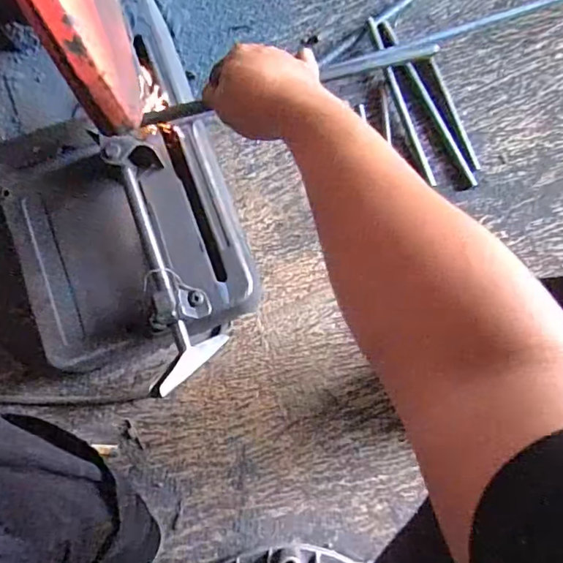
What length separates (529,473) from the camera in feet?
0.572

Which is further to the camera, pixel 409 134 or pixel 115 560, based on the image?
pixel 409 134

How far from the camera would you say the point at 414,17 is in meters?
0.703

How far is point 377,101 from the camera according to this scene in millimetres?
684

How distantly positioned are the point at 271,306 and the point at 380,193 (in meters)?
0.381

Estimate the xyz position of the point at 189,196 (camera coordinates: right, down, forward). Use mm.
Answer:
(-112, -104, 623)

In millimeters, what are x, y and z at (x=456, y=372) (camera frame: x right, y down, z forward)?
(77, 40, 226)

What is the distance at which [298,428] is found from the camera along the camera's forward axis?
635mm

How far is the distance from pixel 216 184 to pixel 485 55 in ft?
1.343

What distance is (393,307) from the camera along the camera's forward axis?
270 mm

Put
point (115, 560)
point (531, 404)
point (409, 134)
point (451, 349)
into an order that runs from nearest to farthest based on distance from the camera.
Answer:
point (531, 404) → point (451, 349) → point (115, 560) → point (409, 134)

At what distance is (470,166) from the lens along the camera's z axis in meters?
0.668

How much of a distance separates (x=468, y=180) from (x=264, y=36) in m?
0.341

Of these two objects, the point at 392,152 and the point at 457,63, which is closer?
the point at 392,152

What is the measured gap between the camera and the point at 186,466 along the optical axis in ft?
2.081

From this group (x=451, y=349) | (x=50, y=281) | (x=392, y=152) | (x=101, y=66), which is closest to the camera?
(x=451, y=349)

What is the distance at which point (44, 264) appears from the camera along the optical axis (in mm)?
603

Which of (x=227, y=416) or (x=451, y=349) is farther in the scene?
(x=227, y=416)

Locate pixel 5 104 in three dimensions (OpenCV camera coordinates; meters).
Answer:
(-0.341, -0.219, 0.632)

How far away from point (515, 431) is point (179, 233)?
1.638 ft

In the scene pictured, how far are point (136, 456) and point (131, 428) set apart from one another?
3.4 cm

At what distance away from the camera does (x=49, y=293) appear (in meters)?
0.598

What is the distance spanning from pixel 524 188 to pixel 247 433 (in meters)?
0.477
